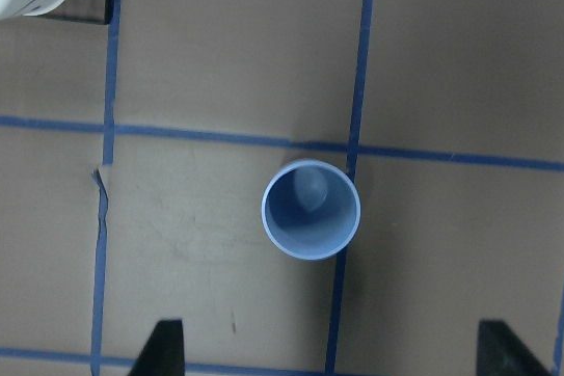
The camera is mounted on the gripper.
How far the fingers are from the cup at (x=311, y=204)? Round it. That's about 33 centimeters.
